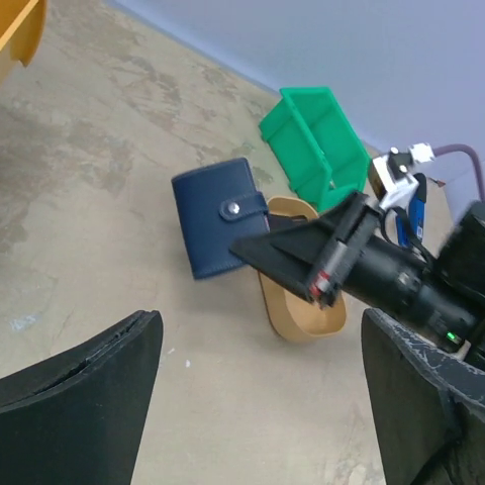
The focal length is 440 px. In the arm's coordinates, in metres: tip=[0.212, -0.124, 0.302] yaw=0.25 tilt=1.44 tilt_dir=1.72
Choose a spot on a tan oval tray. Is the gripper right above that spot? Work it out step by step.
Tan oval tray: at (290, 318)
Where the gripper would land: (54, 437)
Offset right in the picture ~ 0.210 m
Offset up in the picture ~ 0.143 m
Picture right, in the arm's axes = (cos(yaw), sin(yaw)) = (cos(0.25), sin(0.25)) = (0.969, 0.247)
Picture up, in the arm's axes = (-sin(yaw), cos(yaw)) = (-0.247, 0.969)
Move = offset right * picture right + offset up * picture up = 0.210 * (0.969, 0.247) + 0.143 * (-0.247, 0.969) = (0.168, 0.190) m
New position = tip + move = (0.212, -0.124) + (0.168, 0.190) = (0.380, 0.066) m
Length of the move = sqrt(0.168**2 + 0.190**2) = 0.254 m
Lined up (within 0.02 m)? 0.254 >= 0.02, so no
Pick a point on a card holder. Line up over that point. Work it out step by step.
Card holder: at (221, 206)
Where the gripper would land: (54, 437)
Offset right in the picture ~ 0.066 m
Offset up in the picture ~ 0.184 m
Picture right, in the arm's axes = (cos(yaw), sin(yaw)) = (cos(0.25), sin(0.25)) = (0.969, 0.247)
Picture up, in the arm's axes = (-sin(yaw), cos(yaw)) = (-0.247, 0.969)
Move = offset right * picture right + offset up * picture up = 0.066 * (0.969, 0.247) + 0.184 * (-0.247, 0.969) = (0.019, 0.195) m
New position = tip + move = (0.212, -0.124) + (0.019, 0.195) = (0.231, 0.071) m
Length of the move = sqrt(0.019**2 + 0.195**2) = 0.196 m
Lined up already (within 0.02 m)? 0.196 >= 0.02, so no
